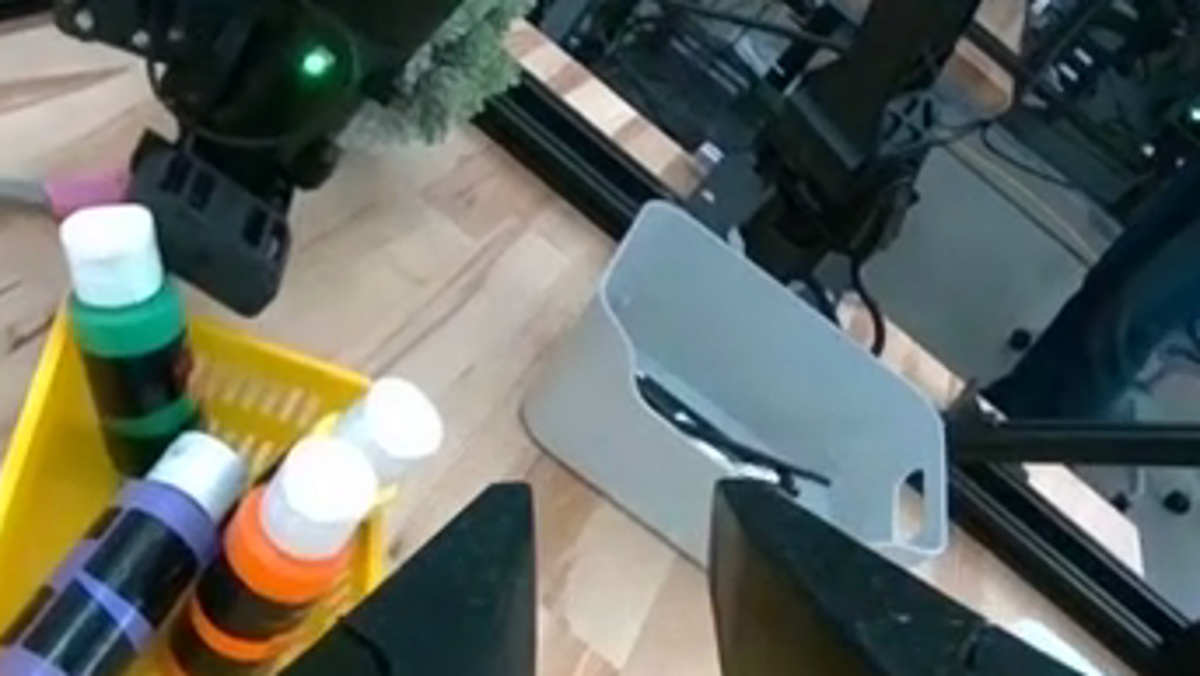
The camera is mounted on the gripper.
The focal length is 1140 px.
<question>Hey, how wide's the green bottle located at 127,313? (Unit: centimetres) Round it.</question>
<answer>about 3cm</answer>
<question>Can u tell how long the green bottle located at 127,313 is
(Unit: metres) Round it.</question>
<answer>about 0.08m</answer>
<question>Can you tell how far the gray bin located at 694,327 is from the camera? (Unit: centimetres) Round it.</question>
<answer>about 62cm</answer>
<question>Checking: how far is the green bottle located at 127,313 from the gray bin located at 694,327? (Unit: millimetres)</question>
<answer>about 347mm</answer>
